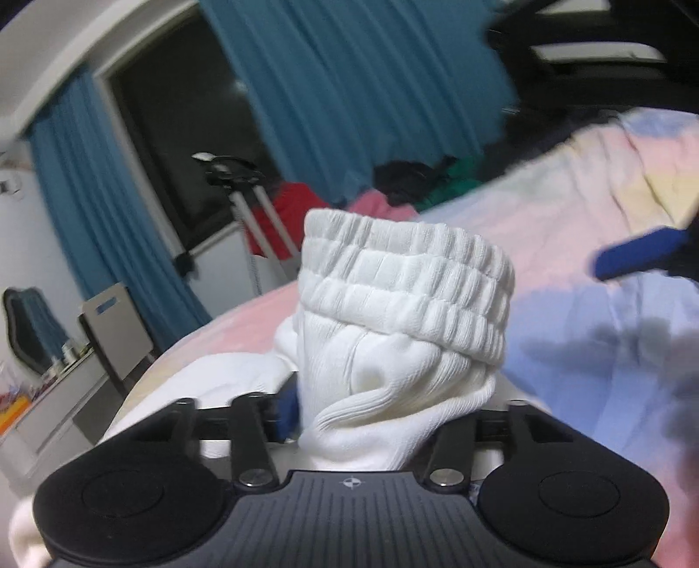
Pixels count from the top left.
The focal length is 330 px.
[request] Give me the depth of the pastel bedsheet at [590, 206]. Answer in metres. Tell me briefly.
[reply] Roughly 0.35 metres.
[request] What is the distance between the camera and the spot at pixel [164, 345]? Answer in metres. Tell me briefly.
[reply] 1.75 metres or so.
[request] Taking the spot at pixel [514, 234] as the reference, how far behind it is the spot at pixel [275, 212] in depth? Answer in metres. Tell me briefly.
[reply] 0.92 metres behind.
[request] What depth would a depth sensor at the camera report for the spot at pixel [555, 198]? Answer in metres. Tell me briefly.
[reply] 0.42 metres, roughly.
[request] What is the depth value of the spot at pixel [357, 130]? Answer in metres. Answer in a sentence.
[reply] The camera is 1.49 metres from the spot at pixel [357, 130].
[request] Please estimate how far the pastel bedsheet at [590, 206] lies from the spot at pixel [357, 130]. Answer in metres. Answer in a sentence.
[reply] They're about 1.39 metres apart.
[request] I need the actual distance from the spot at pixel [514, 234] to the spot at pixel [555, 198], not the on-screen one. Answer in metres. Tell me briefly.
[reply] Around 0.13 metres, point to point.
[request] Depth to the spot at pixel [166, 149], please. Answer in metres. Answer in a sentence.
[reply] It's 1.59 metres away.
